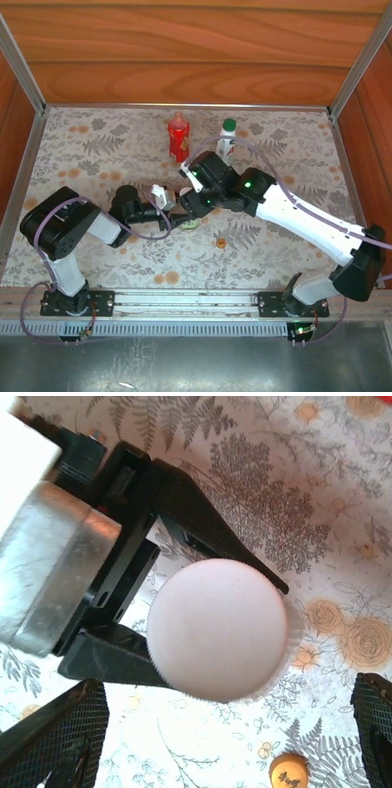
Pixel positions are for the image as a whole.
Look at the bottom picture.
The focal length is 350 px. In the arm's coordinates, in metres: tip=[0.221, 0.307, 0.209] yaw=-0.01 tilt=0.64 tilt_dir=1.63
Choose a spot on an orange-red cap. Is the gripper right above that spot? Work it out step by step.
Orange-red cap: pixel (290, 772)
Going straight down, the gripper lands at: (230, 693)
Gap right in the image ≈ 0.037 m
Gap up in the image ≈ -0.090 m
Image right, in the arm's axes = (cos(yaw), sin(yaw)) = (cos(-0.01), sin(-0.01)) = (1.000, -0.010)
Image up, in the arm's axes = (-sin(yaw), cos(yaw)) = (0.010, 1.000)
Move = gap right * image right + gap up * image up = 0.037 * (1.000, -0.010) + (-0.090) * (0.010, 1.000) = (0.036, -0.090) m
Goal = tip + move = (0.221, 0.307) + (0.036, -0.090) = (0.257, 0.217) m
Length of the move = sqrt(0.036^2 + (-0.090)^2) = 0.097 m
Lined up (within 0.02 m)? 0.097 >= 0.02, so no
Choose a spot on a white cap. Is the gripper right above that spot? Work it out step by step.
White cap: pixel (218, 628)
Going straight down, the gripper lands at: (230, 693)
Gap right in the image ≈ -0.003 m
Gap up in the image ≈ 0.017 m
Image right, in the arm's axes = (cos(yaw), sin(yaw)) = (cos(-0.01), sin(-0.01)) = (1.000, -0.010)
Image up, in the arm's axes = (-sin(yaw), cos(yaw)) = (0.010, 1.000)
Move = gap right * image right + gap up * image up = -0.003 * (1.000, -0.010) + 0.017 * (0.010, 1.000) = (-0.003, 0.017) m
Goal = tip + move = (0.221, 0.307) + (-0.003, 0.017) = (0.218, 0.324) m
Length of the move = sqrt((-0.003)^2 + 0.017^2) = 0.017 m
Lined up (within 0.02 m)? 0.017 < 0.02, so yes
